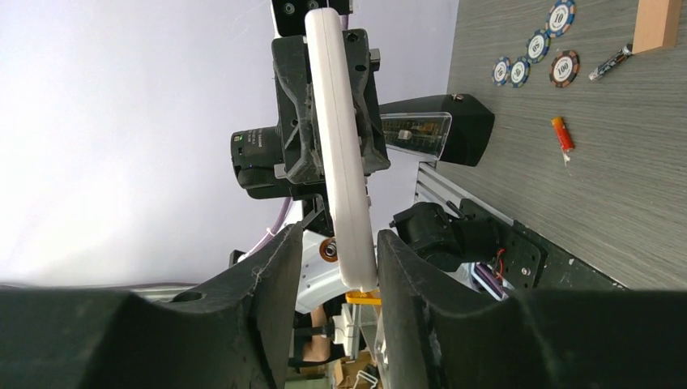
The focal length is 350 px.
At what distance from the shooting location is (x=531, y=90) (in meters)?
0.45

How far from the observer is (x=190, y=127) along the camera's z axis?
2.253 ft

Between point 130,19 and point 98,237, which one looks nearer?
point 130,19

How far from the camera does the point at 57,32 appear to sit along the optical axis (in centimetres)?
59.4

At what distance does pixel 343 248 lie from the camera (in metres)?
0.15

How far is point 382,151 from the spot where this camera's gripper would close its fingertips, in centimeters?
10.2

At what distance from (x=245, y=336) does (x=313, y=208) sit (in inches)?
12.78

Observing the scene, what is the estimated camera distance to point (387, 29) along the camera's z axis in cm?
68.0

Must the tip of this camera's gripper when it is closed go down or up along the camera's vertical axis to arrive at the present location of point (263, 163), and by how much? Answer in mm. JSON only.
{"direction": "up", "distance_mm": 47}

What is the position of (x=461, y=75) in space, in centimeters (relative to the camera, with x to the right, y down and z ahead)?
(20.6, -21.3, 61.9)

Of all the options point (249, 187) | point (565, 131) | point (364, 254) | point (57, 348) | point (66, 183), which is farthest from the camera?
point (66, 183)

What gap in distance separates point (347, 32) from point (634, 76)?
27.1cm

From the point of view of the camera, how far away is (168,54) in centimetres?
63.6

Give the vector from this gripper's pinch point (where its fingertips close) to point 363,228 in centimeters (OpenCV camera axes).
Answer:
(1.1, -0.2, 0.3)

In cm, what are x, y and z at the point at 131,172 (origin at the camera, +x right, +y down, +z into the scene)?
(-42.7, -4.7, 69.4)

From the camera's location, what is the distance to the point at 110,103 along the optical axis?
64.6 centimetres

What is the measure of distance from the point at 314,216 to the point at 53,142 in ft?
1.95

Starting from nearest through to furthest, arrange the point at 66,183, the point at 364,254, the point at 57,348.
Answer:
the point at 57,348 < the point at 364,254 < the point at 66,183

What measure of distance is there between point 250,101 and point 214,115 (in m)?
0.08

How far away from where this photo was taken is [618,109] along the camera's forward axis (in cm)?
33.2

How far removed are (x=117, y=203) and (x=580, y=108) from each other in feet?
2.63

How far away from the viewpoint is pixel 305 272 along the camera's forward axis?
0.50 metres

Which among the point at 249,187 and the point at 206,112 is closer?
the point at 249,187

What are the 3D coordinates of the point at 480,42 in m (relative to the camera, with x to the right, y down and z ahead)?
(0.217, -0.247, 0.562)

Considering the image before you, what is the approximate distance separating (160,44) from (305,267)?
0.48m

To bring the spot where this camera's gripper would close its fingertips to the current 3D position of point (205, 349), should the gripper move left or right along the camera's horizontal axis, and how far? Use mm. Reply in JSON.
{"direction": "left", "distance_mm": 18}

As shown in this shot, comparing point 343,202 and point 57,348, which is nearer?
point 57,348
